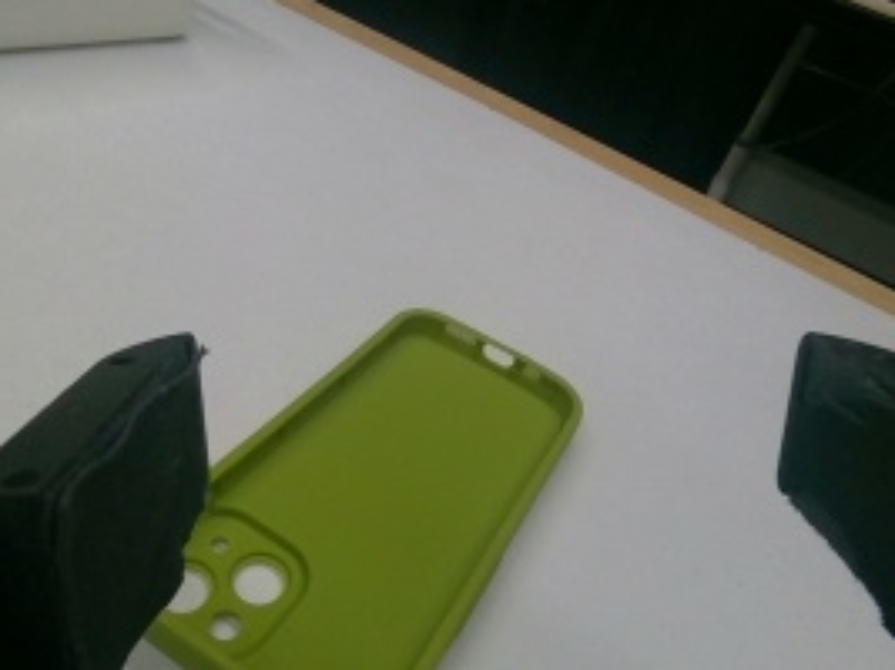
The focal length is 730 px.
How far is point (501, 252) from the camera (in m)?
0.347
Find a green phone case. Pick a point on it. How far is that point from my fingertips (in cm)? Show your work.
Where the fingertips would meet: at (485, 367), depth ≈ 11.2 cm
Green phone case: at (377, 490), depth ≈ 21.2 cm
Ahead = object depth − fingertip depth = 21.2 − 11.2 = 10.0 cm
Right of the fingertips ≈ -2.4 cm
Down from the fingertips ≈ 4.2 cm
Distance = √(ahead² + right² + down²) = √(10.0² + (-2.4)² + 4.2²) = 11.1 cm
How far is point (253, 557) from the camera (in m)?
0.185
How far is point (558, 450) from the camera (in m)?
0.240
